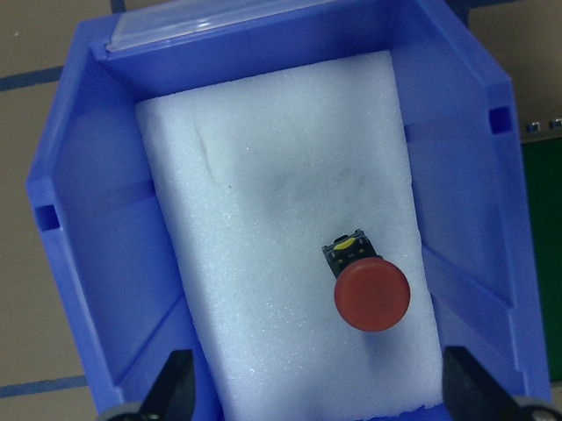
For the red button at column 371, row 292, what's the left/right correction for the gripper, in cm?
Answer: Should be 3.1 cm to the right.
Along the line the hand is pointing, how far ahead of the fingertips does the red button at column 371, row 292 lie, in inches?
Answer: Approximately 1.7 in.
